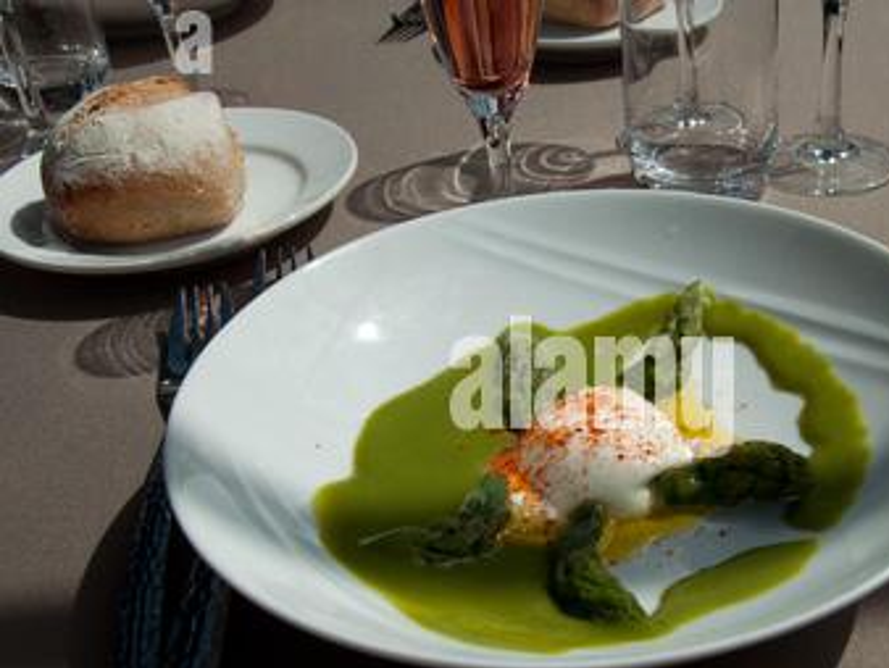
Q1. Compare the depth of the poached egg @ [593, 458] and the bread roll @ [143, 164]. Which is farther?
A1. The bread roll.

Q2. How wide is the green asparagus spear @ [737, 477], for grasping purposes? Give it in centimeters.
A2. 1.7 cm.

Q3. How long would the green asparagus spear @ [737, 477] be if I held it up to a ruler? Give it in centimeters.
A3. 4.9 cm.

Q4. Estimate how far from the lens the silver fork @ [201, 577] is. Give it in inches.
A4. 22.1 in.

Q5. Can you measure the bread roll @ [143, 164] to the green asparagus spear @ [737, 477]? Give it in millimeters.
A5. 294 mm.

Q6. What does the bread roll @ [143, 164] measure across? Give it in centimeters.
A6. 7.9 cm.

